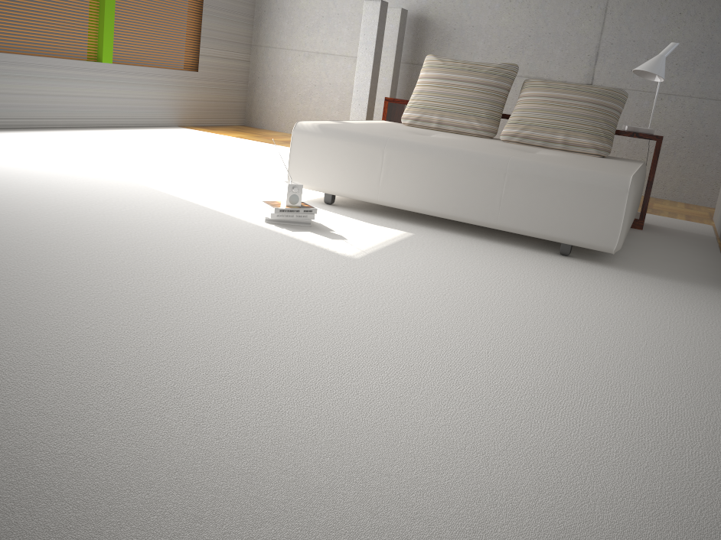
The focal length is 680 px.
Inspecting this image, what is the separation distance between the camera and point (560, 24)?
23.8 ft

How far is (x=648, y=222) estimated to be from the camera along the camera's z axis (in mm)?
5511

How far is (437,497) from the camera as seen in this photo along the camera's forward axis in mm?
1491

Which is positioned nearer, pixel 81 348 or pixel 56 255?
pixel 81 348

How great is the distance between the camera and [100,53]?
6.74 meters

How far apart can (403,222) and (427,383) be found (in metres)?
2.33

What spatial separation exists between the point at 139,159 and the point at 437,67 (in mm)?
2507

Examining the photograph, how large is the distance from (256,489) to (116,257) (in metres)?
1.67

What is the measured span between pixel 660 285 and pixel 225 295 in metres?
2.30

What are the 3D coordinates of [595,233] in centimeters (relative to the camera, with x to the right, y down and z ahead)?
(130, -20, 374)

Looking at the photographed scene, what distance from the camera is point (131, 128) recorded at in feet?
23.7

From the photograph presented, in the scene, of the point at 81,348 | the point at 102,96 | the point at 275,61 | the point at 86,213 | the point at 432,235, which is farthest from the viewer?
the point at 275,61

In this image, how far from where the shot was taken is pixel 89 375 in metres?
1.81

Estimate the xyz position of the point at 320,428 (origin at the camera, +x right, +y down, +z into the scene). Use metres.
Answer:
(-0.10, 0.39, 1.70)

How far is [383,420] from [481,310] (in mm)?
1094

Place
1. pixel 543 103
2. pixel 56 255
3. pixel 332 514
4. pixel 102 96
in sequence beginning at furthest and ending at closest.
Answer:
pixel 102 96, pixel 543 103, pixel 56 255, pixel 332 514

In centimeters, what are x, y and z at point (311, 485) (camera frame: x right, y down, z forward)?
(-10, 46, 148)

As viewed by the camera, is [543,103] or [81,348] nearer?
[81,348]

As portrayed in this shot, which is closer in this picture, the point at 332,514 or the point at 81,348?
the point at 332,514

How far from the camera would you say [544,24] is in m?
7.34

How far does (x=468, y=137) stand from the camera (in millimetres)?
5038

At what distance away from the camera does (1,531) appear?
1.22 m

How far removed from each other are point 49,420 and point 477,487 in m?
0.99
